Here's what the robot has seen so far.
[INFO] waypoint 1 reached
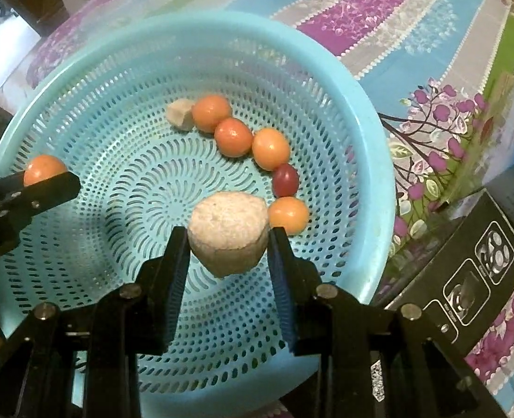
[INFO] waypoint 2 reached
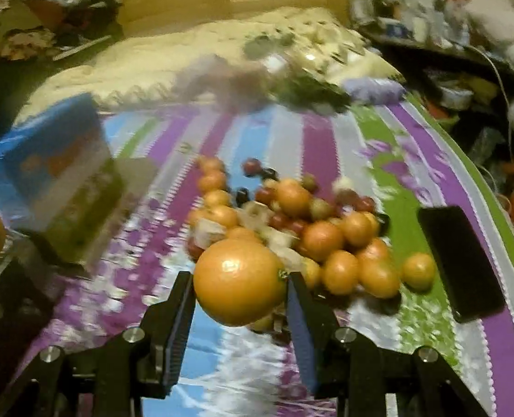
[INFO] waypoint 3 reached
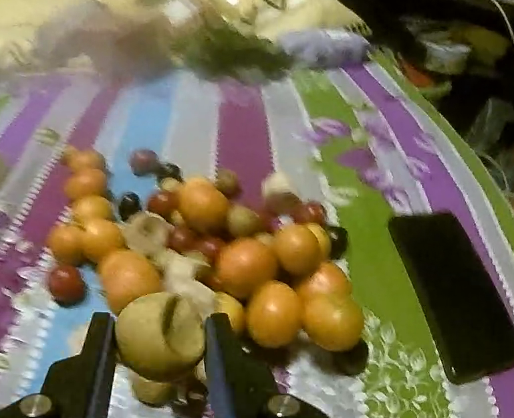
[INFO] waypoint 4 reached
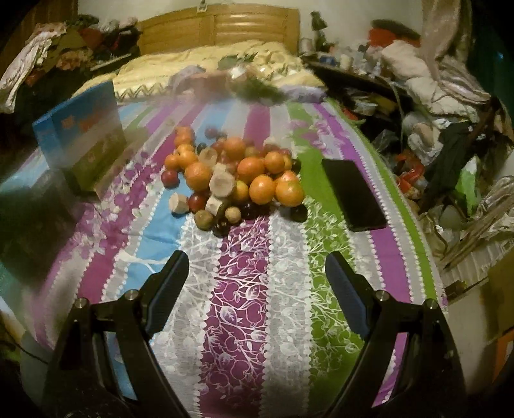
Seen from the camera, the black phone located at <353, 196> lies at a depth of 297 millimetres.
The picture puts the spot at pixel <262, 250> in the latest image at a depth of 245 millimetres.
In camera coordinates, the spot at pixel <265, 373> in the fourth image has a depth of 139 millimetres.
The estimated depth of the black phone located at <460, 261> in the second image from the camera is 262 millimetres.
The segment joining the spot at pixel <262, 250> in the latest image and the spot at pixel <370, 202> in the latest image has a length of 200 millimetres.
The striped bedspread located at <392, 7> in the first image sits 319 millimetres from the camera.
